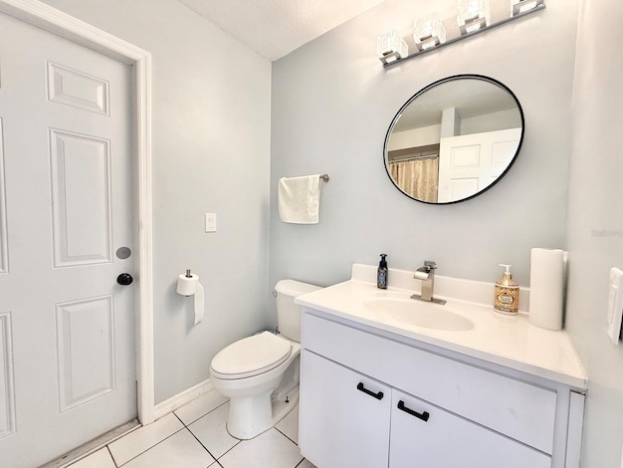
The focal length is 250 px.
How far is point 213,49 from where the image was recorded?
1.55m

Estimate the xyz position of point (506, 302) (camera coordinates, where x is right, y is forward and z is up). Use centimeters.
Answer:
(77, 101, -27)

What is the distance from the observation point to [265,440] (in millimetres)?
1314

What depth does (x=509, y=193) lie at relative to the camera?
1073 mm

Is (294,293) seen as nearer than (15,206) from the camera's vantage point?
No

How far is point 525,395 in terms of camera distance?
663 millimetres

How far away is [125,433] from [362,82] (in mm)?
2292

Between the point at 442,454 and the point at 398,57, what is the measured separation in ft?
5.47

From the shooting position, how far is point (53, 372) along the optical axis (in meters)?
1.14

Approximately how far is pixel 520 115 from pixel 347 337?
113cm

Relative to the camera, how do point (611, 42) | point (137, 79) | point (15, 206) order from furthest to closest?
point (137, 79) > point (15, 206) > point (611, 42)

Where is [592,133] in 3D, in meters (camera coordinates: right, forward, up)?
(0.75, 0.68, 0.27)

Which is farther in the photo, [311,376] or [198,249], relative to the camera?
[198,249]

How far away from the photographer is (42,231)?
3.56 feet

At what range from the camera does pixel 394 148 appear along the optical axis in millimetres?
1344

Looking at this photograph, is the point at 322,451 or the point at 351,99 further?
the point at 351,99

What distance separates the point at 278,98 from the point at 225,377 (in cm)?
182

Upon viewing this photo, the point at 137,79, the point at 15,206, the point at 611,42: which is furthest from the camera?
the point at 137,79

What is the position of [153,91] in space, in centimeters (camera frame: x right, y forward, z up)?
(-82, 131, 75)

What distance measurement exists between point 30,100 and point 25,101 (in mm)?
16

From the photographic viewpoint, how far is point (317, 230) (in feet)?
5.48

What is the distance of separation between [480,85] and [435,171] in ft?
1.31

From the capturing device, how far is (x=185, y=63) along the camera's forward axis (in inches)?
56.5
